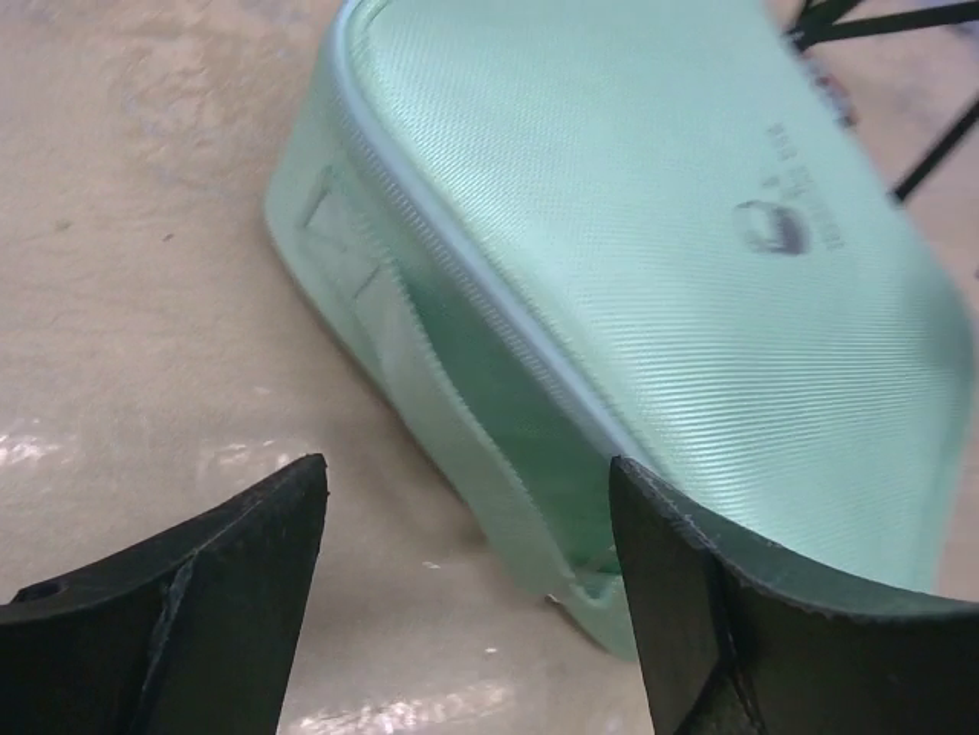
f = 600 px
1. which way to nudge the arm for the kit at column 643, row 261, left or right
Right, judging by the image.
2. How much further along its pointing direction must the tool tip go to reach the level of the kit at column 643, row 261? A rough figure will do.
53 millimeters along the approach axis.
